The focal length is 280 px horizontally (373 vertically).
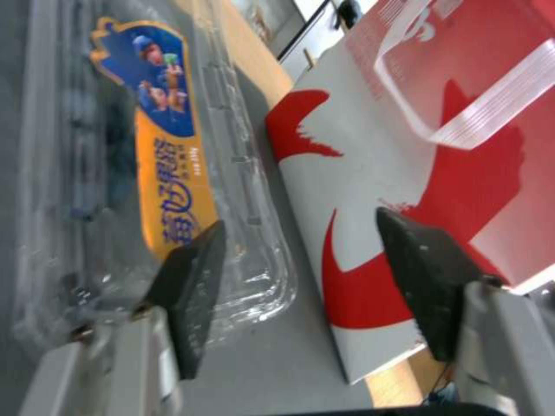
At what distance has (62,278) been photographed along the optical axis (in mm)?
113

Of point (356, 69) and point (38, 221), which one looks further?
point (356, 69)

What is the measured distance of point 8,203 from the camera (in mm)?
109

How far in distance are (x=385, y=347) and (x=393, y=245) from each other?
0.168m

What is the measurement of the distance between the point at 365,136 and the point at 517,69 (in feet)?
0.425

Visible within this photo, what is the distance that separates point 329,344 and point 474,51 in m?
0.238

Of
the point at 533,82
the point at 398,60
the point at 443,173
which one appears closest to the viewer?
the point at 533,82

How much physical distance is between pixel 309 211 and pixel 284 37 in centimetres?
326.7

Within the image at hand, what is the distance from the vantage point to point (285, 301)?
240 millimetres

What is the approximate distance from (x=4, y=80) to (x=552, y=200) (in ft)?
1.137

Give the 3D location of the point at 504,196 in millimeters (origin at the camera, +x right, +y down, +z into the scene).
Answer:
(184, -8, 224)

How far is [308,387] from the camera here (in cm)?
21.5

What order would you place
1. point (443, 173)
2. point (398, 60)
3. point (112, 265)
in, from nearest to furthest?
point (112, 265) → point (443, 173) → point (398, 60)

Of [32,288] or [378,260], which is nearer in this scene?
[32,288]

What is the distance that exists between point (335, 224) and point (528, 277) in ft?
0.533

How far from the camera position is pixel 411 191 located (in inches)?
10.41

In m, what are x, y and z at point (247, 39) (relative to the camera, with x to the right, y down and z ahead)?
(-0.056, -0.242, 0.528)

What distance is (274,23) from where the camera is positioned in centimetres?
317.4

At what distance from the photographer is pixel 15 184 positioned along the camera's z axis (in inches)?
4.48

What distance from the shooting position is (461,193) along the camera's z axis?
0.788 ft

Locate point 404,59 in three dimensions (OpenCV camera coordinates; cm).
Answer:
(13.2, -11.7, 28.8)

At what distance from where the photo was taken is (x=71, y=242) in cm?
12.1
